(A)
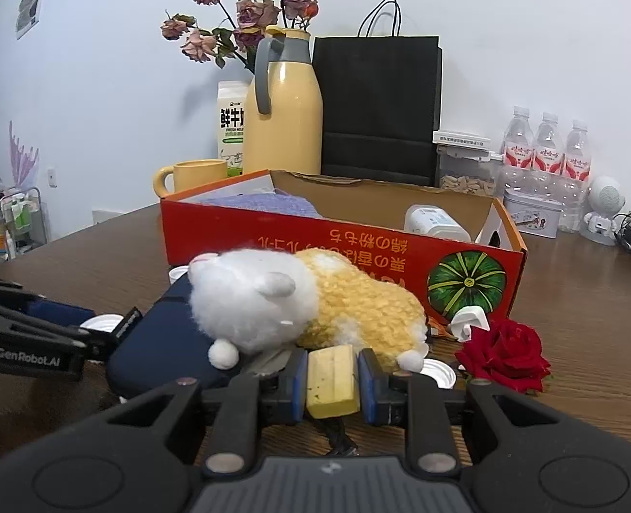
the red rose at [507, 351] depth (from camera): 18.5 cm
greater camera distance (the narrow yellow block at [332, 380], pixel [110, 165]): pixel [110, 165]
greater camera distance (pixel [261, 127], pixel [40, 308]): pixel [261, 127]
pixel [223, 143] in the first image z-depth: 69.3 cm
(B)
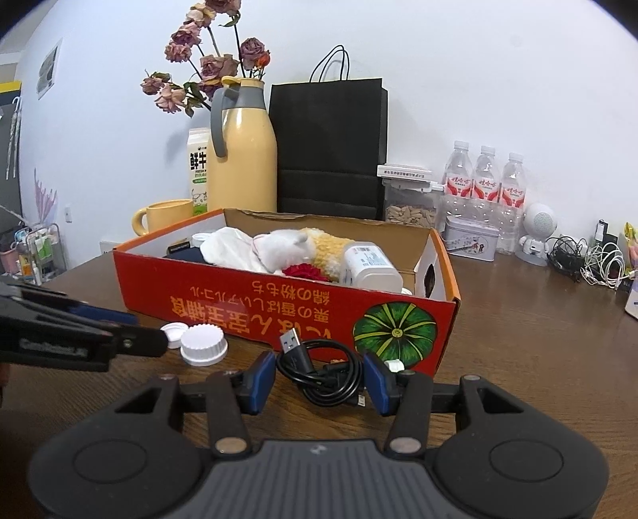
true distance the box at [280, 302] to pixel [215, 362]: 7.3 cm
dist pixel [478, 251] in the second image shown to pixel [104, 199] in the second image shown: 137.0 cm
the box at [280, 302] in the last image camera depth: 21.7 cm
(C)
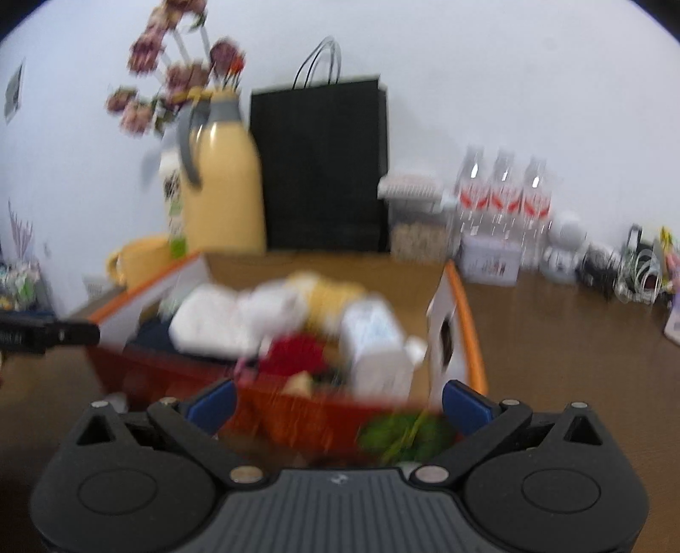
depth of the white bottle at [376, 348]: 21.2 cm
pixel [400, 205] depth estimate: 47.8 cm
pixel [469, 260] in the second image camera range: 49.4 cm
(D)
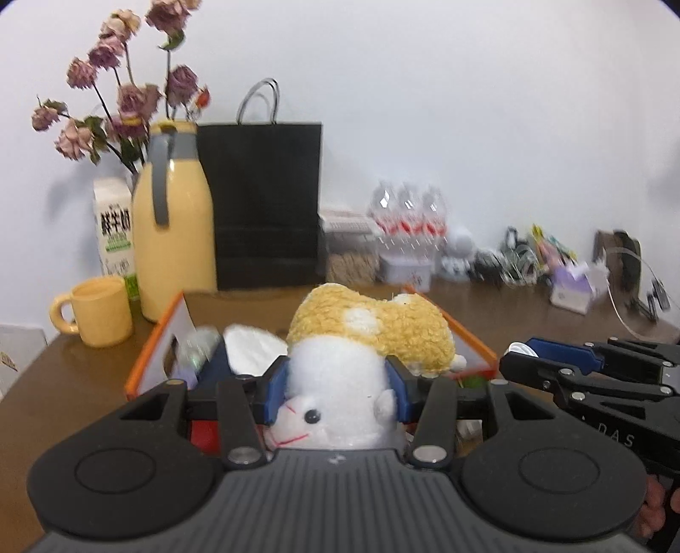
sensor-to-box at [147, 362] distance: 23.8 cm
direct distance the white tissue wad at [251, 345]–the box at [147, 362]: 10.0 cm
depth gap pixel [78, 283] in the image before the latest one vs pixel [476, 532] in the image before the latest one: 102.1 cm
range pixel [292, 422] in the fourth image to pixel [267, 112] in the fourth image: 66.9 cm
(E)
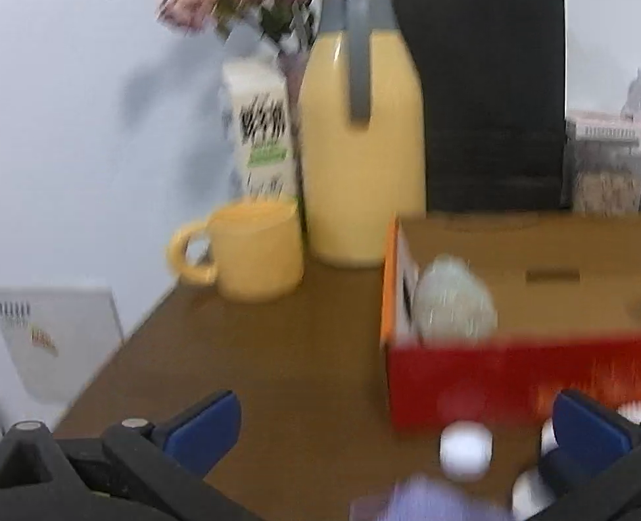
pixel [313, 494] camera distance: 25.4 cm
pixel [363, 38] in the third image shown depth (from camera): 45.9 cm
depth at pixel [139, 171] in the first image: 107.7 cm
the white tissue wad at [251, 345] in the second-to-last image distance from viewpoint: 28.4 cm
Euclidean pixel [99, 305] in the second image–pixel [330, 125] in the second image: 51.4 cm
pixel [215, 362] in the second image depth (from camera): 22.2 cm
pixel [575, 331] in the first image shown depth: 25.5 cm
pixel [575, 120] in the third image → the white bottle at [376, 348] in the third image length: 63.0 cm
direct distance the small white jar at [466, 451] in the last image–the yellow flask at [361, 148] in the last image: 32.7 cm
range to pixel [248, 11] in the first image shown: 54.2 cm
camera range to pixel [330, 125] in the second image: 53.3 cm
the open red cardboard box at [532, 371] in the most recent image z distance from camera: 25.0 cm
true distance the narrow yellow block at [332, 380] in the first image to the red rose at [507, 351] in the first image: 12.8 cm
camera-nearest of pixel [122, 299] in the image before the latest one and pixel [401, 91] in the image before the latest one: pixel [122, 299] in the image before the latest one
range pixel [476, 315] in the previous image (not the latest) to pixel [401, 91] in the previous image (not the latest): 53.4 cm
